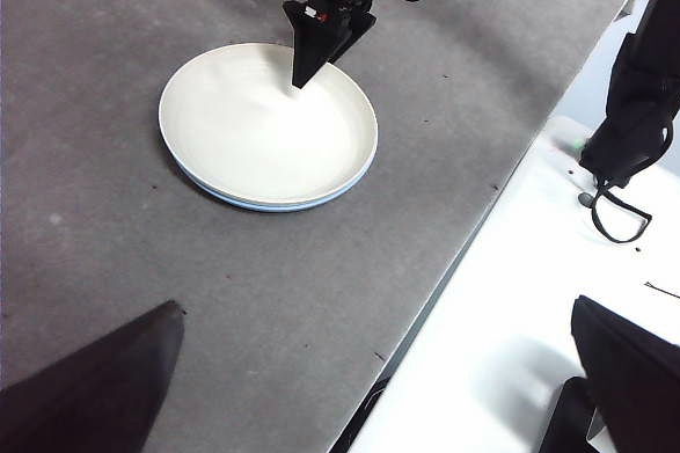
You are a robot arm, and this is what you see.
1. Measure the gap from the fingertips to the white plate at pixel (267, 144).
Something like 412 mm.
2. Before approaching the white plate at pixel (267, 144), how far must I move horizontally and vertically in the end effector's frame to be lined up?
You'd move 111 mm left and 71 mm down.
